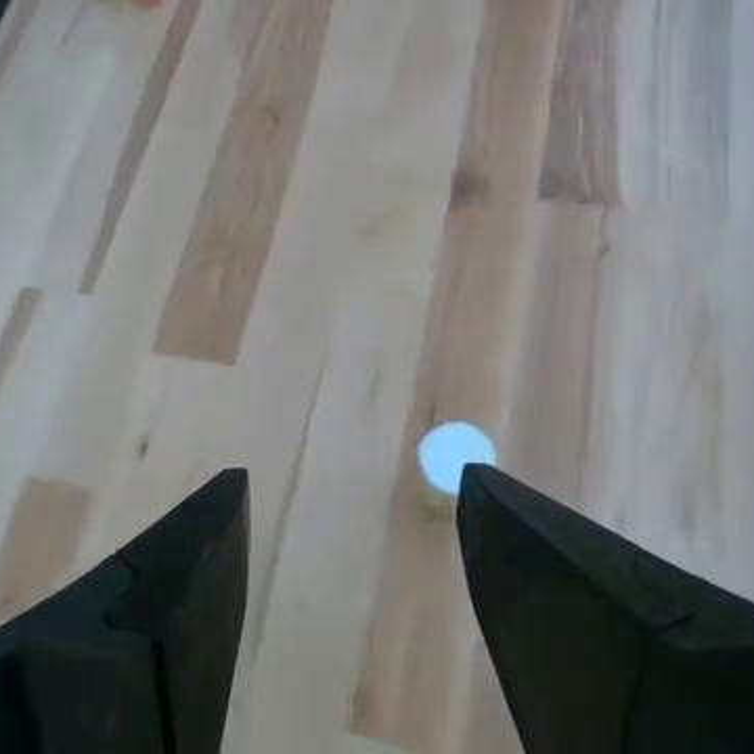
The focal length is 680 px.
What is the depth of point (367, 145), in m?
0.373
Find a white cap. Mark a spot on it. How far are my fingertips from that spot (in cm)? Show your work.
Where the fingertips would meet: at (356, 494), depth ≈ 10.9 cm
White cap: at (442, 451), depth ≈ 24.1 cm
Ahead = object depth - fingertip depth = 24.1 - 10.9 = 13.2 cm
Right of the fingertips ≈ 4.4 cm
Down from the fingertips ≈ 0.7 cm
Total distance = sqrt(ahead^2 + right^2 + down^2) = sqrt(13.2^2 + 4.4^2 + 0.7^2) = 13.9 cm
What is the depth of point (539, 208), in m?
0.341
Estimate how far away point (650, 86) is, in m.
0.356
